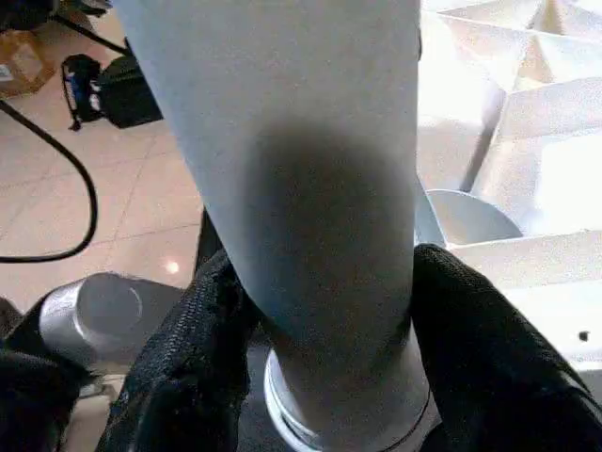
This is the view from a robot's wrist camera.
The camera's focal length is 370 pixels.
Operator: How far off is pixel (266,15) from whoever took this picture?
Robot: Approximately 1.9 inches
